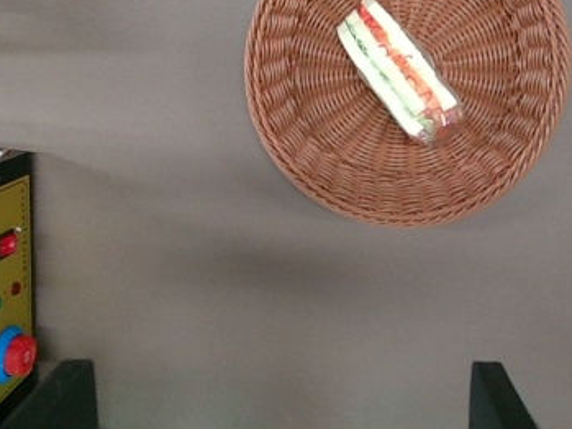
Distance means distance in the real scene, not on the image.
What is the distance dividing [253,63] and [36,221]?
1.039 ft

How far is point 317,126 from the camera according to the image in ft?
2.063

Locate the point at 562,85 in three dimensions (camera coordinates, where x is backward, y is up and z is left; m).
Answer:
(-0.541, 0.114, -0.247)

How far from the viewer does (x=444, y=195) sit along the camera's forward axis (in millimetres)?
608

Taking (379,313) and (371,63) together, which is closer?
(371,63)

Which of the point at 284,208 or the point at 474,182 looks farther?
the point at 284,208

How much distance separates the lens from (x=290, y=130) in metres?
0.616

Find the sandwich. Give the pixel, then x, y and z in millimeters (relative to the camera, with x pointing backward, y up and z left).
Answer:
(399, 69), at (-520, 122, -95)

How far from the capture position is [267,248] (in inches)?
27.19

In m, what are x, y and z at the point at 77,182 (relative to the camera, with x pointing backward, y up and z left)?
(-0.700, 0.036, 0.222)

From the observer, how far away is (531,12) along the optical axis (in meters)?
0.543

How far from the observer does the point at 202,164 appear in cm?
67.4

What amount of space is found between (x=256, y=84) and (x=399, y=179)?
170 mm

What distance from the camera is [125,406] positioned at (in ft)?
2.535

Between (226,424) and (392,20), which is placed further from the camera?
(226,424)

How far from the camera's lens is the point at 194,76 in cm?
64.7

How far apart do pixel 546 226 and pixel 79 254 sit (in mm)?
503

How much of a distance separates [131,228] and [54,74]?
0.590 ft
